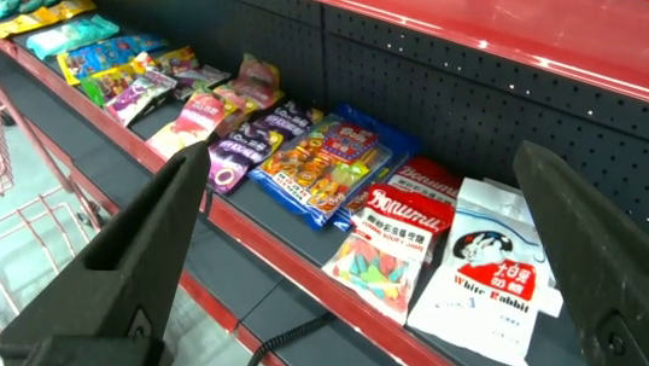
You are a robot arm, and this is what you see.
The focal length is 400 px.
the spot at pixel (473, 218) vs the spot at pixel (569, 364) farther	spot at pixel (473, 218)
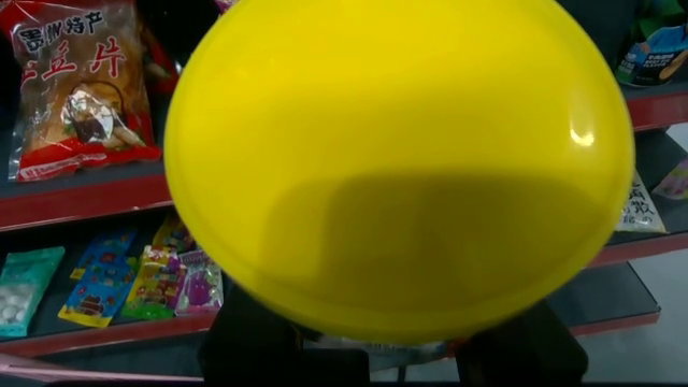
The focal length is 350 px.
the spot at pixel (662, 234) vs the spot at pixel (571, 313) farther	spot at pixel (571, 313)
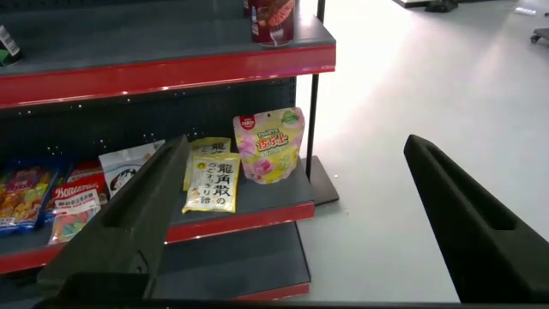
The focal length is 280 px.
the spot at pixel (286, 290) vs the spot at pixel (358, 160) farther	spot at pixel (358, 160)
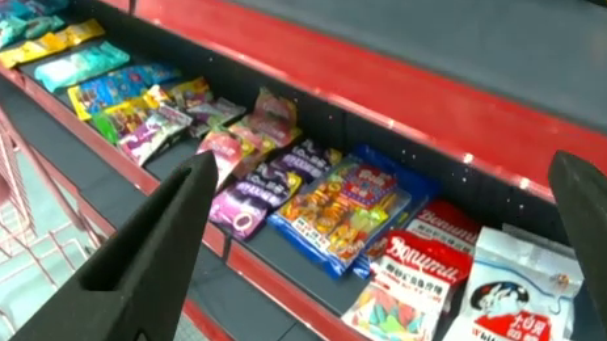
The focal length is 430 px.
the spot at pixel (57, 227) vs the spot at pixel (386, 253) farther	spot at pixel (57, 227)
